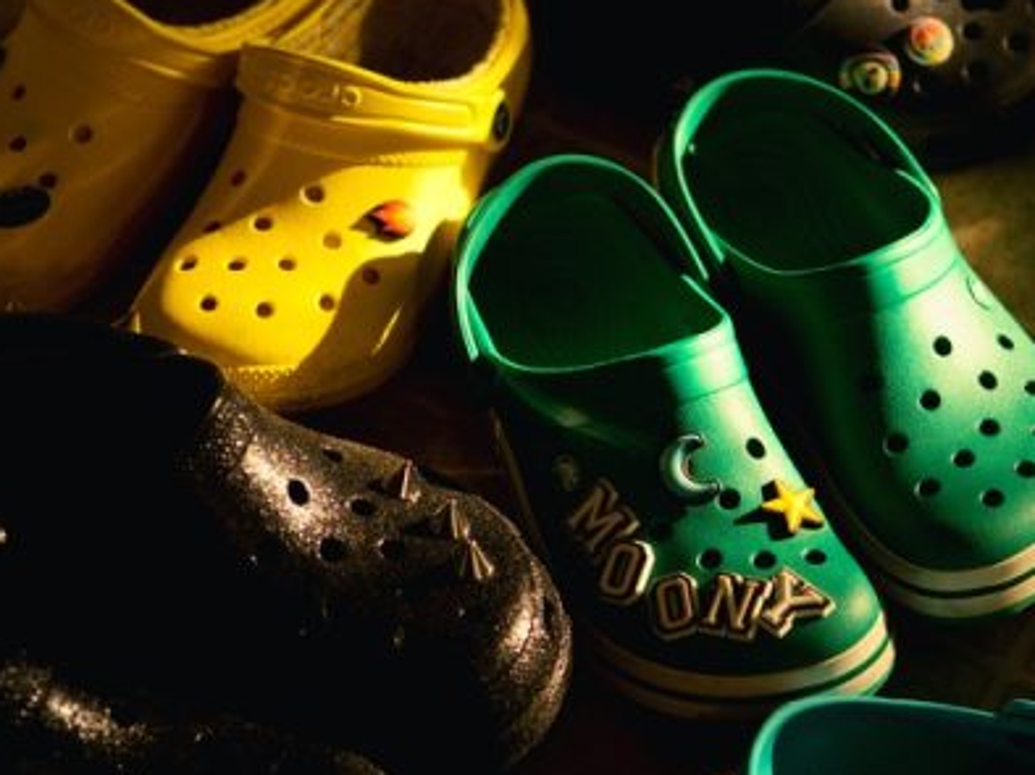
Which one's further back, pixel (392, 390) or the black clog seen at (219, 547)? Looks like pixel (392, 390).
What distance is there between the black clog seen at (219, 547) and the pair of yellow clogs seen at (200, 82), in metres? They're about 0.3 m apart.
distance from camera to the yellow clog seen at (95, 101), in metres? Estimated at 1.3 m.
